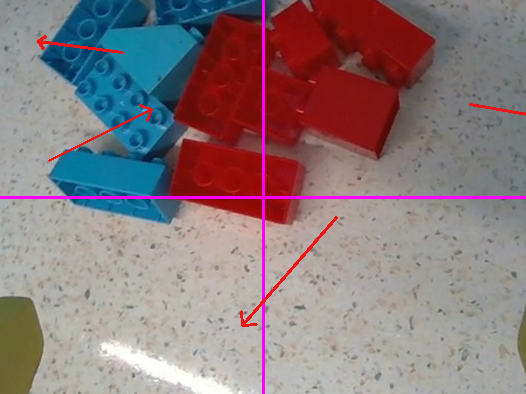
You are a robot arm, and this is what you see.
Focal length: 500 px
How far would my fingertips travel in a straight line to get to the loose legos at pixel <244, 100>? Approximately 174 mm
